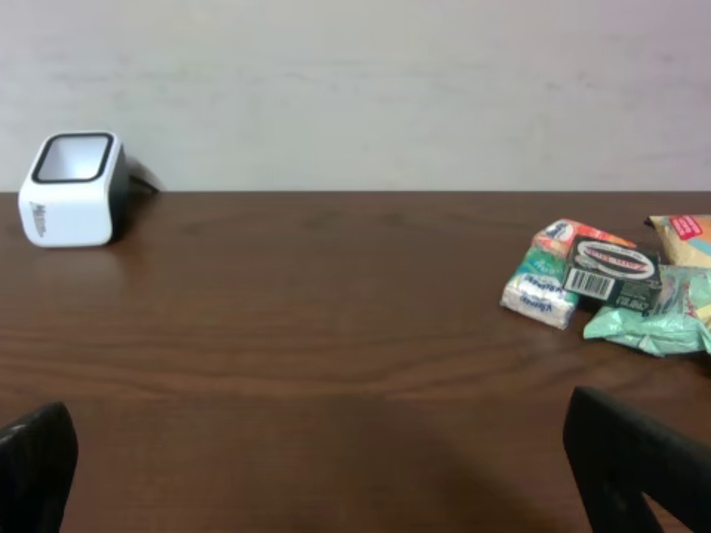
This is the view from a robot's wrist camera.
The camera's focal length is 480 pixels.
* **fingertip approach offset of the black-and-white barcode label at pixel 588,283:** 260 millimetres
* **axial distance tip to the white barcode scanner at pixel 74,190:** 378 millimetres
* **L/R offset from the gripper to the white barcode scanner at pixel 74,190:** left: 230 millimetres
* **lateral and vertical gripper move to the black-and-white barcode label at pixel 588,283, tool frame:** right: 214 millimetres, down: 96 millimetres
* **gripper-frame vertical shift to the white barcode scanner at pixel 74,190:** down: 56 millimetres
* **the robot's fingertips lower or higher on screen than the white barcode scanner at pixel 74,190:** lower
